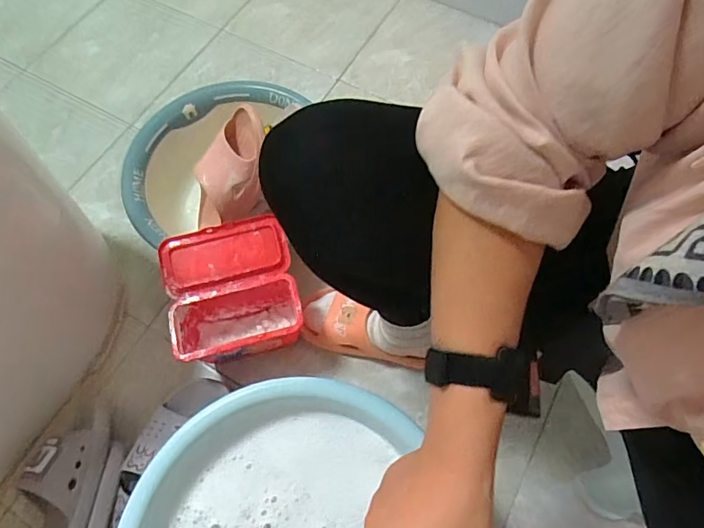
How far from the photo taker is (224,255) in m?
0.69

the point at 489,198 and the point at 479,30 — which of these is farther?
the point at 479,30

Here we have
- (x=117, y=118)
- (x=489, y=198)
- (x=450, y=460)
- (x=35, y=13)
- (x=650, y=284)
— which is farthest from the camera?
(x=35, y=13)

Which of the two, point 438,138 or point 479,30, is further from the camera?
point 479,30

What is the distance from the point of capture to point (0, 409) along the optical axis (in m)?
0.67

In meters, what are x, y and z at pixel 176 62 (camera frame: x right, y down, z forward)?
(-0.457, -0.526, 1.211)

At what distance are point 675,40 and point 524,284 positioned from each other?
0.16 meters

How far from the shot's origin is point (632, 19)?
20.6 centimetres

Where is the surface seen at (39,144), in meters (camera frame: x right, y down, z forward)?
(-0.657, -0.252, 0.981)

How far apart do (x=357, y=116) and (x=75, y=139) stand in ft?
2.88

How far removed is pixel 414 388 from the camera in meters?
0.73

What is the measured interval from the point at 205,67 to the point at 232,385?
737 millimetres

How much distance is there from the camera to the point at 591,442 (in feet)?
2.29

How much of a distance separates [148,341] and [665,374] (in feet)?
2.36

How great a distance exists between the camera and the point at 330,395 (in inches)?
20.33

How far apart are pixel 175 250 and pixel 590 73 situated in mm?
601

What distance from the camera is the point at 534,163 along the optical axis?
0.27m

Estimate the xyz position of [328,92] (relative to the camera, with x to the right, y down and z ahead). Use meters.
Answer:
(-0.053, -0.384, 1.043)

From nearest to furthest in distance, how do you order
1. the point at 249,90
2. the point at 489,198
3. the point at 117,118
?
1. the point at 489,198
2. the point at 249,90
3. the point at 117,118

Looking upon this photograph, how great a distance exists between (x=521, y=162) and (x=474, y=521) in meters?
0.22

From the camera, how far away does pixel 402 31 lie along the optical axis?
1091 millimetres

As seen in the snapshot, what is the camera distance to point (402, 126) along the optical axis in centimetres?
41.2
